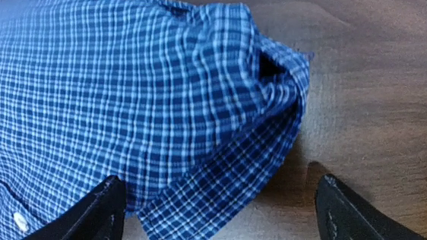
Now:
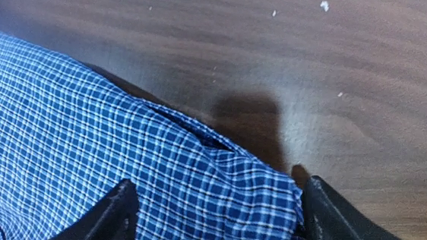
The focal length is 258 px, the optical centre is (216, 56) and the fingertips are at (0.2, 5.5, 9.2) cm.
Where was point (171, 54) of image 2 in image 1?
out of view
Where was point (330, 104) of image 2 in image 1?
out of view
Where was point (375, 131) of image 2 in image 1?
[344, 12]
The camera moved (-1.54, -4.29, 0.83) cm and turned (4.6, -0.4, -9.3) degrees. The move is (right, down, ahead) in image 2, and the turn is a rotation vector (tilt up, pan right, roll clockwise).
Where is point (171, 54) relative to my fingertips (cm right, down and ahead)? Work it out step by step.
Same point in image 1: out of view, so can't triangulate
Depth ≈ 15.1 cm
Right of the camera = (x − centre x) × depth ÷ focal length = (171 − 216) × 15.1 ÷ 258 = -2.6 cm
Down from the camera = (y − centre y) × depth ÷ focal length = (54 − 56) × 15.1 ÷ 258 = -0.1 cm
From the fingertips = (right, down, depth) − fingertips = (-2.6, -0.1, 15.1) − (0.2, 5.5, 9.2) = (-2.8, -5.6, 5.9) cm
Between the fingers? no
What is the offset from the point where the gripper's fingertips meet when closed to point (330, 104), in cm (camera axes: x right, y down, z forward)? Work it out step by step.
Same point in image 1: out of view, so can't triangulate
Depth ≈ 12.8 cm
Right of the camera ≈ 6.1 cm
Down from the camera ≈ 2.6 cm
From the fingertips = (right, down, depth) − fingertips = (6.1, 2.6, 12.8) − (0.2, 5.5, 9.2) = (5.9, -2.9, 3.6) cm
Between the fingers? no
